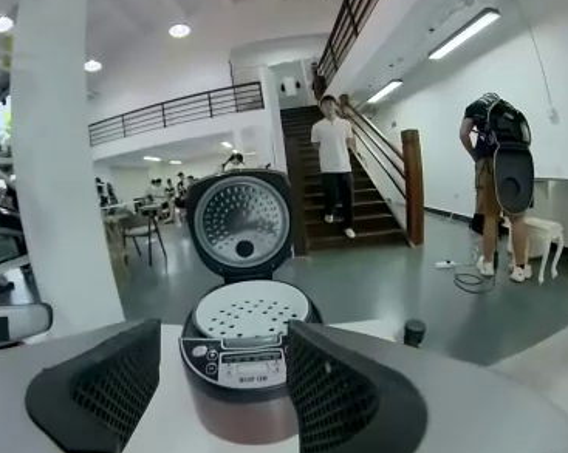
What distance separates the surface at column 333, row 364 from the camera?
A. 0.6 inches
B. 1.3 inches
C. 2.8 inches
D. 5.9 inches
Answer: C
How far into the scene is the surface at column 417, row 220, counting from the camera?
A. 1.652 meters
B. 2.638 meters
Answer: B
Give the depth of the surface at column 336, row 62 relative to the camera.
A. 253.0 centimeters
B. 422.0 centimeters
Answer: B
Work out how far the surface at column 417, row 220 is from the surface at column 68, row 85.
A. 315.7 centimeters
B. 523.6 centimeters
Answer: A
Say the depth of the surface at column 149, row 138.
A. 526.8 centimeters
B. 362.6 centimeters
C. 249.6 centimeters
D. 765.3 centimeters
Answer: A
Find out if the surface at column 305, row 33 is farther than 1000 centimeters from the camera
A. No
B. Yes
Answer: A
